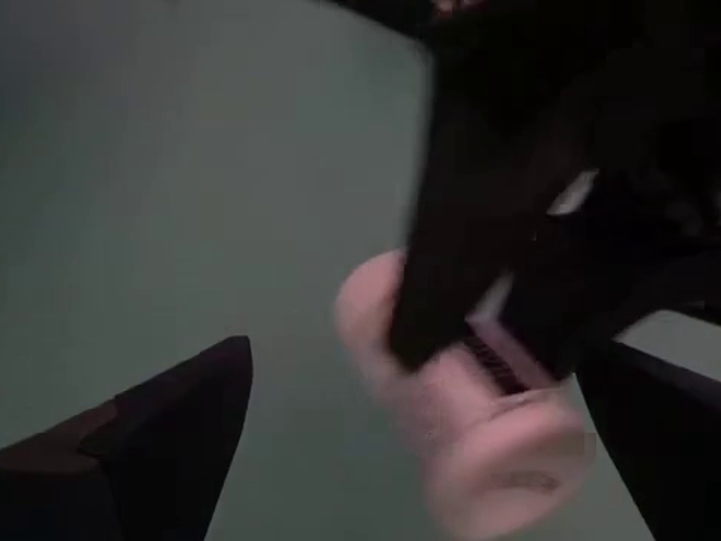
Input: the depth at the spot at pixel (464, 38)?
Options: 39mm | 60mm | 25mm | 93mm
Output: 93mm
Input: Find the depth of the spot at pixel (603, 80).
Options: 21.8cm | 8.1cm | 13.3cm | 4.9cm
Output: 8.1cm
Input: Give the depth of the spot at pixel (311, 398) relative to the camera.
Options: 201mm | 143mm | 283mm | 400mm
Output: 201mm
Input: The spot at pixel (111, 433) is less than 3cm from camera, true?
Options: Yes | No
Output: No
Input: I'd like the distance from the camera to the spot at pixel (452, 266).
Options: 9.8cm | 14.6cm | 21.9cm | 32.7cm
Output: 9.8cm
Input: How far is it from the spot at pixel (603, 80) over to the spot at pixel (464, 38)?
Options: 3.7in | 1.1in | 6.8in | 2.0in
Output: 1.1in
